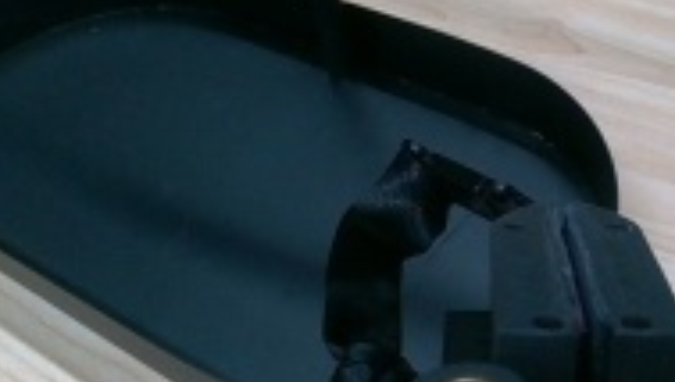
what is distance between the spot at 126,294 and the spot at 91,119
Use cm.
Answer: 10.0 centimetres
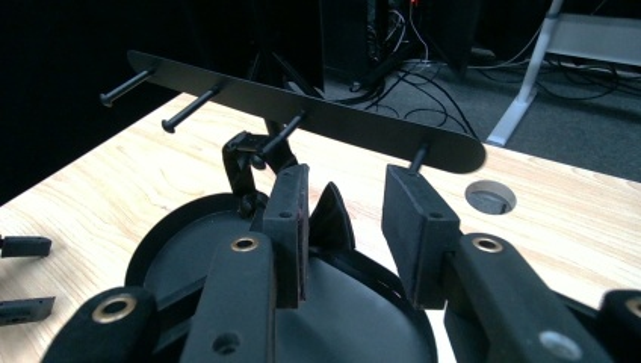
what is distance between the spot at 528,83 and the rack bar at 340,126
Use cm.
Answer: 150.5 centimetres
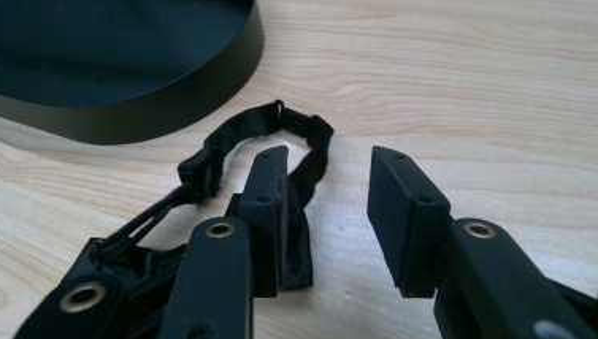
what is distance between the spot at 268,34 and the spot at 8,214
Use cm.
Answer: 17.5 centimetres
